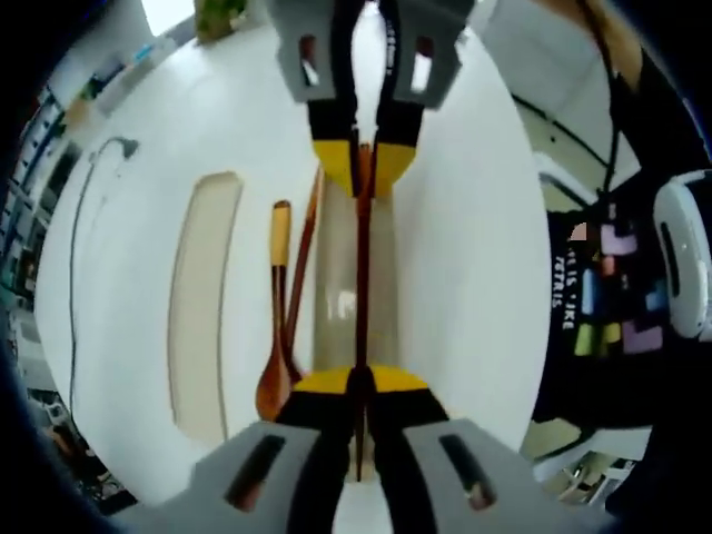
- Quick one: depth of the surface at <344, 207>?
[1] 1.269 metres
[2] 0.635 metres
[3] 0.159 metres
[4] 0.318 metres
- [3]
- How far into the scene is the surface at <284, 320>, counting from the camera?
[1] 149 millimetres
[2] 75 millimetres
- [1]
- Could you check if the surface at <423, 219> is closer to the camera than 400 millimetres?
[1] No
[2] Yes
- [2]
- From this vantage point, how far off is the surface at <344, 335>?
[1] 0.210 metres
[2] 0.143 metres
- [2]
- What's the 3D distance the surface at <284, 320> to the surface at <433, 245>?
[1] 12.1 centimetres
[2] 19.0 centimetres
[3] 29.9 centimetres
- [1]
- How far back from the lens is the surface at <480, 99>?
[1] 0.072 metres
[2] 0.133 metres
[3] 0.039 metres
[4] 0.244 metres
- [4]
